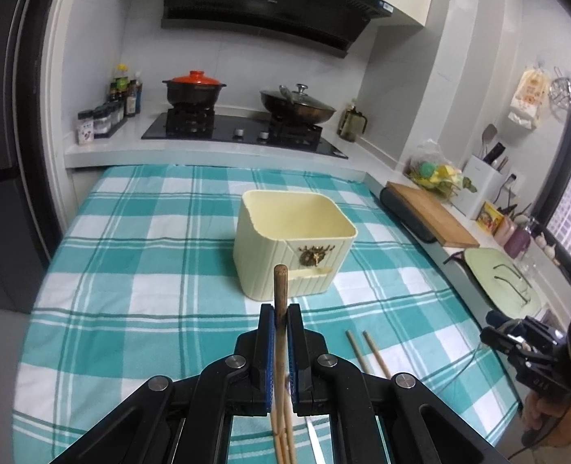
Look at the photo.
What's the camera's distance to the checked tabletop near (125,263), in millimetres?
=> 360 millimetres, roughly.
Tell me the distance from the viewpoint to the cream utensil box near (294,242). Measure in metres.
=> About 0.319 metres from the camera.
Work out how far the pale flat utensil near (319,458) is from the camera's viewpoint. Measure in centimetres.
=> Roughly 19.9 centimetres from the viewpoint.
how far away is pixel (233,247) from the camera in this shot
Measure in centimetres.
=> Roughly 46.4 centimetres from the viewpoint.
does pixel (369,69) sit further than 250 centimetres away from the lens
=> No
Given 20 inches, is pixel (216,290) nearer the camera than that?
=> Yes
